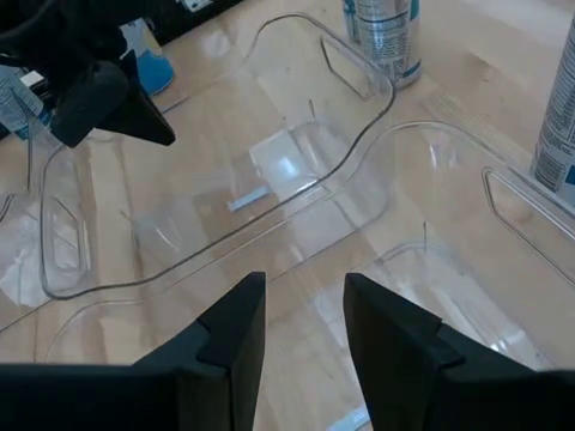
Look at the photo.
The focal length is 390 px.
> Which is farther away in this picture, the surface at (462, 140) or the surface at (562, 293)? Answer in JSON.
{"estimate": "surface at (462, 140)"}
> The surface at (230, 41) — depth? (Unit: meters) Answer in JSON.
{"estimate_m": 0.543}
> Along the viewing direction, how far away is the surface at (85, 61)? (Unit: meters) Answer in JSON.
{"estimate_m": 0.251}
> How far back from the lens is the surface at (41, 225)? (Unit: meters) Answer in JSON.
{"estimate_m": 0.422}
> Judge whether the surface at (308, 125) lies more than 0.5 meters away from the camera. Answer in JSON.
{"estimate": false}
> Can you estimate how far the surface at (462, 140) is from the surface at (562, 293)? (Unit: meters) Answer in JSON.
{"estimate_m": 0.142}
